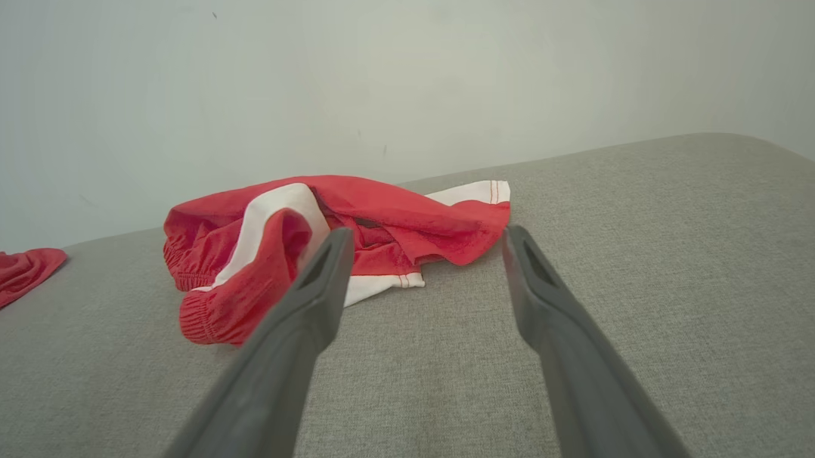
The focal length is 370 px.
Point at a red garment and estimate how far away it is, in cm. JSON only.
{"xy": [247, 232], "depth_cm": 25.4}
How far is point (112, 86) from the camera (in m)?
0.587
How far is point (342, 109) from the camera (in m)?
0.601
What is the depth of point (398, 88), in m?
0.582
